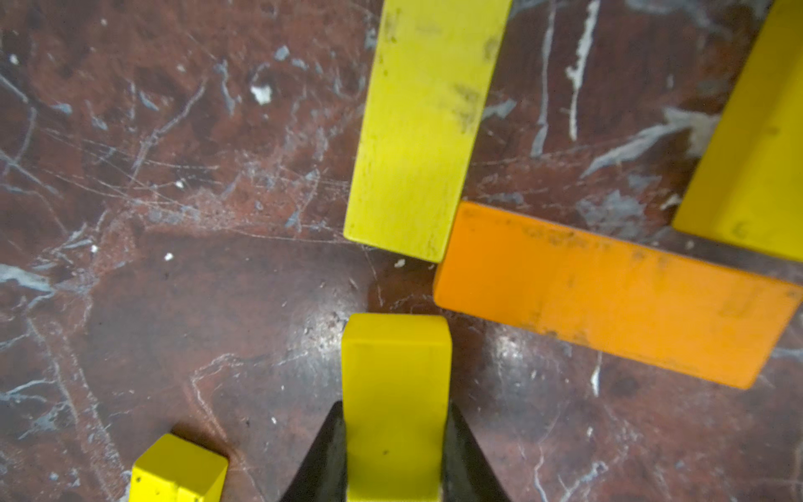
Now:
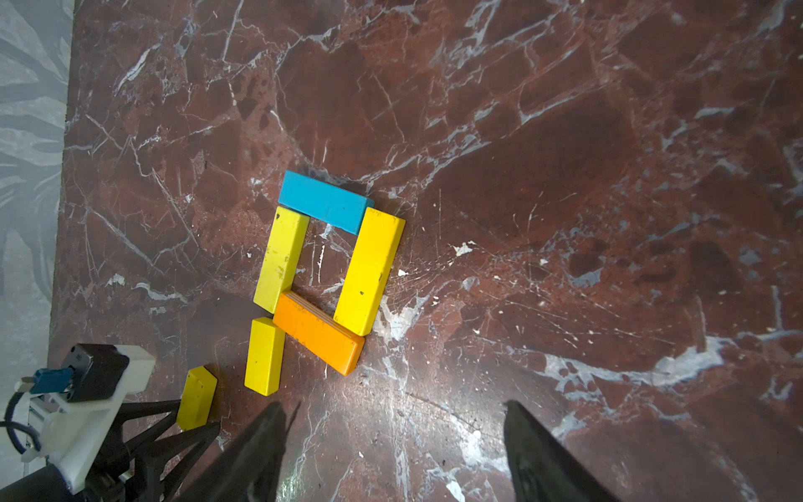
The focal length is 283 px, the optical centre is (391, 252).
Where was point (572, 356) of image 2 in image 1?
out of view
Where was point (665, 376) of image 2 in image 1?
out of view
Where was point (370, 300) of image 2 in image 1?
out of view
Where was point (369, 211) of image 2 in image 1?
out of view
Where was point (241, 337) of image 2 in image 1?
[284, 346]
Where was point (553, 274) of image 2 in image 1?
out of view
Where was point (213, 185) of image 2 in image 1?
out of view
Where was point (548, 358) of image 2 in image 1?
out of view
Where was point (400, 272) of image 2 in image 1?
out of view
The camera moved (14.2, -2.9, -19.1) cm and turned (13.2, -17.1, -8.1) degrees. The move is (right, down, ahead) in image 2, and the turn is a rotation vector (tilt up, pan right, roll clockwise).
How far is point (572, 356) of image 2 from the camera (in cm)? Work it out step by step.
Match in image 1: out of view, so can't triangulate
Depth ≈ 17.5 cm
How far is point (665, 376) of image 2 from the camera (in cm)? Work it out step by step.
Match in image 1: out of view, so can't triangulate
Depth ≈ 15.7 cm
